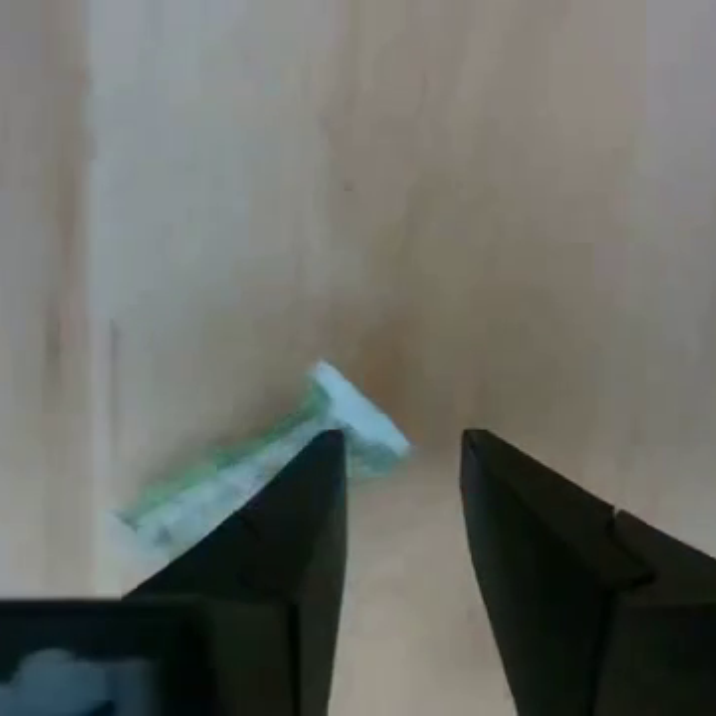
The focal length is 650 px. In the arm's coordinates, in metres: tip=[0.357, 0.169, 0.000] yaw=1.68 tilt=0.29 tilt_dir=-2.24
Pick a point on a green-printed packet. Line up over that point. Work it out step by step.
Green-printed packet: at (257, 458)
Going straight down, the gripper lands at: (423, 456)
Error right in the picture ≈ -0.029 m
Error up in the picture ≈ -0.002 m
Picture right, in the arm's axes = (cos(yaw), sin(yaw)) = (cos(1.68), sin(1.68)) = (-0.109, 0.994)
Picture up, in the arm's axes = (-sin(yaw), cos(yaw)) = (-0.994, -0.109)
Move = error right * picture right + error up * picture up = -0.029 * (-0.109, 0.994) + (-0.002) * (-0.994, -0.109) = (0.005, -0.029) m
New position = tip + move = (0.357, 0.169) + (0.005, -0.029) = (0.362, 0.140) m
Distance to move = sqrt(0.005^2 + (-0.029)^2) = 0.029 m
Lined up before the move (within 0.02 m)? 0.029 >= 0.02, so no
